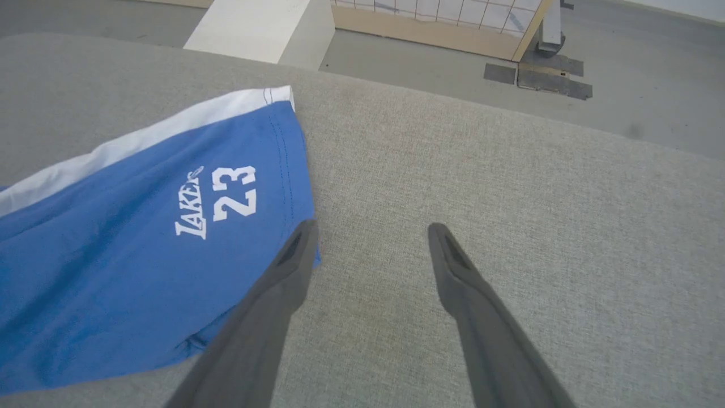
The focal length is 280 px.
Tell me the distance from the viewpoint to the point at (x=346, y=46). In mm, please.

733 mm

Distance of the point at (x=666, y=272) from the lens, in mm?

168 mm

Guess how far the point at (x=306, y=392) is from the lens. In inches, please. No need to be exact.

6 in

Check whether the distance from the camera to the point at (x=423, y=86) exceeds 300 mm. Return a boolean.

true

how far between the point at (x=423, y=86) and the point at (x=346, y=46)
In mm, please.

239 mm

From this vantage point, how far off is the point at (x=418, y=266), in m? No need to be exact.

0.18 m

